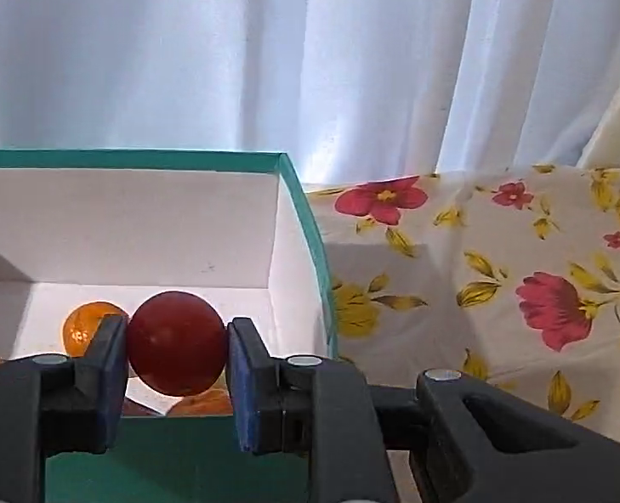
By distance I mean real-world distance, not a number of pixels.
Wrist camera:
The spot at pixel (394, 326) and the spot at pixel (21, 250) sit about 268 mm from each other.
The spot at pixel (575, 202) and the spot at pixel (303, 54) sit about 315 mm from each other.
The spot at pixel (551, 275) and the spot at pixel (23, 221) sit about 415 mm from each other.
The camera sees the spot at pixel (283, 413) at a depth of 99 mm.
